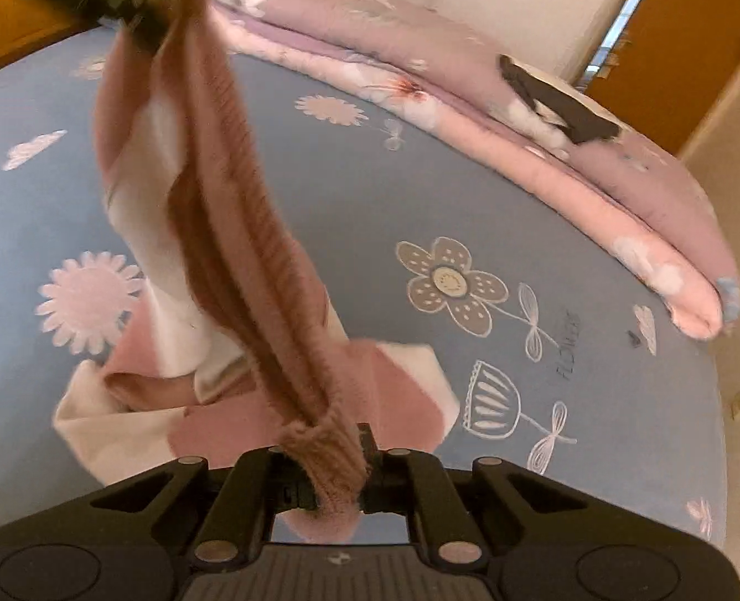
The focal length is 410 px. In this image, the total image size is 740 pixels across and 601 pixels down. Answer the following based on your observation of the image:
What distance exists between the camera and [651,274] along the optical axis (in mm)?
798

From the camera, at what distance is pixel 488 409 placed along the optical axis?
1.615 ft

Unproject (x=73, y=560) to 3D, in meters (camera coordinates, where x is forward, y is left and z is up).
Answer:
(0.041, 0.046, -0.039)

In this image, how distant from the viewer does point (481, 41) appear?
89.0cm

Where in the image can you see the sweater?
(227, 190)

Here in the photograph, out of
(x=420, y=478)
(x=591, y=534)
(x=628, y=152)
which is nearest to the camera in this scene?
(x=591, y=534)

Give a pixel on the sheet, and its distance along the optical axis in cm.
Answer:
[409,179], 74.3 cm

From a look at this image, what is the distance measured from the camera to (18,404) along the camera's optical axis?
315mm

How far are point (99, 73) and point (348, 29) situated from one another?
0.613 meters

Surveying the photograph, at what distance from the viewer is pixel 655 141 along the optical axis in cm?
225.2

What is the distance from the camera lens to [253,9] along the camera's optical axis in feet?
2.631

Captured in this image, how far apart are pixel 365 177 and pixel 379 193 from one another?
4.7cm

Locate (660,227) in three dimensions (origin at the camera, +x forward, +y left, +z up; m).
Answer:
(0.760, -0.666, 0.182)

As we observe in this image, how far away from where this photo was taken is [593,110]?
76.6cm

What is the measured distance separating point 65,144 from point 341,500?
0.803 meters

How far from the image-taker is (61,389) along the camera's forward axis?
345 mm

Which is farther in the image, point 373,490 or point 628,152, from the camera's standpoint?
point 628,152

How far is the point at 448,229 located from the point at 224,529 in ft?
2.179

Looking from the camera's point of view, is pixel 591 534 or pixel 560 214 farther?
pixel 560 214
